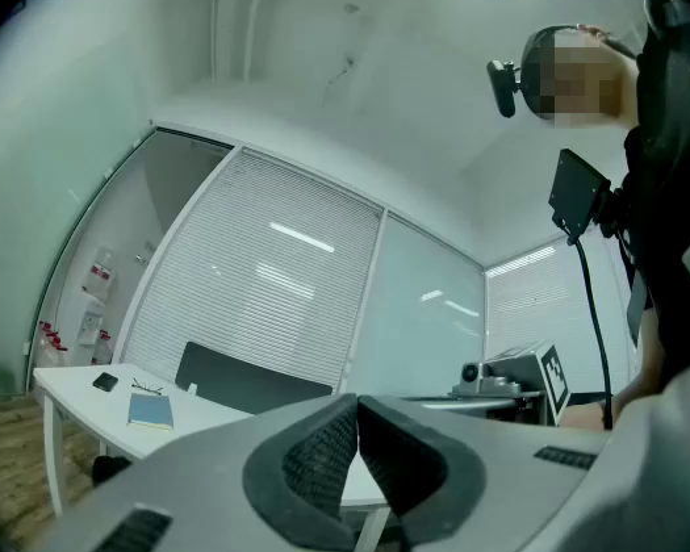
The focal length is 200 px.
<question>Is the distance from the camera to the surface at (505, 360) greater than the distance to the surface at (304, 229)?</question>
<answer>No.</answer>
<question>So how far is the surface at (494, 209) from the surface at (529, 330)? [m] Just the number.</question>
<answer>1.41</answer>
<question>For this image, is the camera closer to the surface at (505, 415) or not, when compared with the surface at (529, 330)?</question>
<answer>Yes.</answer>
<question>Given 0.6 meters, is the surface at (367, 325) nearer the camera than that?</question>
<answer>No.</answer>
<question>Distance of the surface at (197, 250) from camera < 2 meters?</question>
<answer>Yes.</answer>
